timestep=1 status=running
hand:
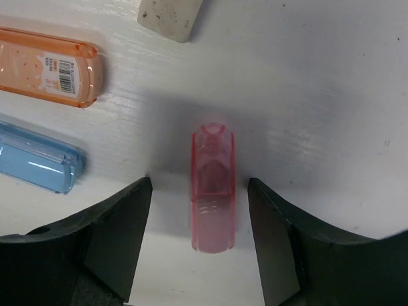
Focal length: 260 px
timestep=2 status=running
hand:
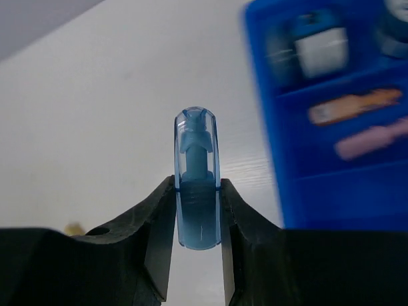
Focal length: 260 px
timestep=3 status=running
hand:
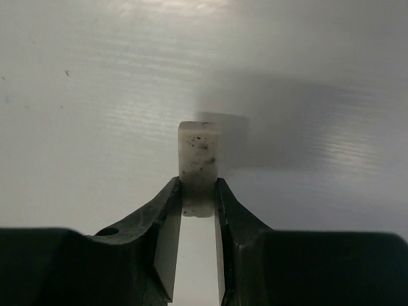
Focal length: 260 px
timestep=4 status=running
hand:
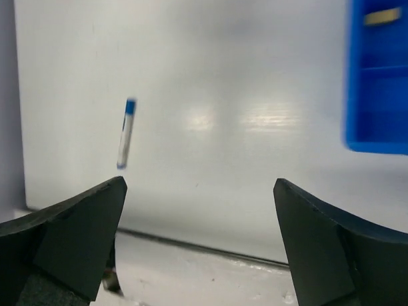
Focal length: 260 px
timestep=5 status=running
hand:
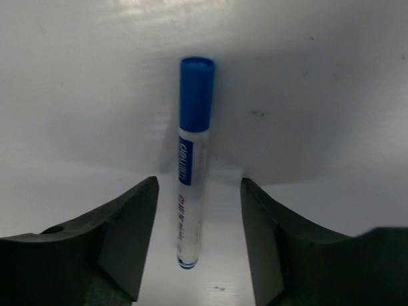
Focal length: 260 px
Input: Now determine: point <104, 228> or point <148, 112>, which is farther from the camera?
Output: When point <104, 228> and point <148, 112> are compared by camera distance, the farther is point <148, 112>.
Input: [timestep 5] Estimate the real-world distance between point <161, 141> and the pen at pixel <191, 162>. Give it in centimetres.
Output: Point <161, 141> and the pen at pixel <191, 162> are 2.3 centimetres apart.
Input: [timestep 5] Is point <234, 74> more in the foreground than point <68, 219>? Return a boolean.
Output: True
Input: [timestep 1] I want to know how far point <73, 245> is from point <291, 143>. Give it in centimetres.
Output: The vector from point <73, 245> to point <291, 143> has a length of 10.7 centimetres.
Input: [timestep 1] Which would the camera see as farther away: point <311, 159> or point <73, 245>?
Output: When point <311, 159> and point <73, 245> are compared by camera distance, the farther is point <311, 159>.
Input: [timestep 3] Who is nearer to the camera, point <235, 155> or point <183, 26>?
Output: Between point <235, 155> and point <183, 26>, the one closer to the camera is point <183, 26>.
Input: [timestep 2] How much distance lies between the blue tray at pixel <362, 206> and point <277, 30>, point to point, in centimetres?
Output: The Euclidean distance from the blue tray at pixel <362, 206> to point <277, 30> measures 20.1 centimetres.
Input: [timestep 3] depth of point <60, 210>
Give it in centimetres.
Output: Measured from the camera, point <60, 210> is 21.1 centimetres away.
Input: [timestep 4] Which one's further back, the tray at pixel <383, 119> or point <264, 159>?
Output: Ranking the tray at pixel <383, 119> and point <264, 159> by depth, the farther comes out as point <264, 159>.
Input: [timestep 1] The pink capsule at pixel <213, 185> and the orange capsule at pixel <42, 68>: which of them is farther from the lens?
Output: Of the pink capsule at pixel <213, 185> and the orange capsule at pixel <42, 68>, the one sitting further away is the pink capsule.
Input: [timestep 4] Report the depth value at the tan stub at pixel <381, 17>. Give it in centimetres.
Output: The tan stub at pixel <381, 17> lies at roughly 30.5 centimetres from the camera.
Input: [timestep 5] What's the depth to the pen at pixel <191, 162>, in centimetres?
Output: The pen at pixel <191, 162> is at a depth of 13.1 centimetres.
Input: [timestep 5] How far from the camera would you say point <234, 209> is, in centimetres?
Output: The depth at point <234, 209> is 16.1 centimetres.
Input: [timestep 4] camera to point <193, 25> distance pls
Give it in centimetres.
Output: The distance between the camera and point <193, 25> comes out to 44.6 centimetres.
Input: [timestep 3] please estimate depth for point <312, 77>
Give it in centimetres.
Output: From the lens, point <312, 77> is about 12.9 centimetres away.
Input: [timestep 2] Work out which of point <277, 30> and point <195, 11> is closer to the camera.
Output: Measured from the camera, the closer of point <277, 30> and point <195, 11> is point <277, 30>.
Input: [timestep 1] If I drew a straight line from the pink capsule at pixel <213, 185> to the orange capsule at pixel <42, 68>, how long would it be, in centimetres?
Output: Going straight from the pink capsule at pixel <213, 185> to the orange capsule at pixel <42, 68> covers 9.1 centimetres.
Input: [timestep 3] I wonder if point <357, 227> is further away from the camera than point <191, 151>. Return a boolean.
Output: True
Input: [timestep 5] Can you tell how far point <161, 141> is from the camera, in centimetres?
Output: Along the camera's viewing axis, point <161, 141> is 14.2 centimetres out.
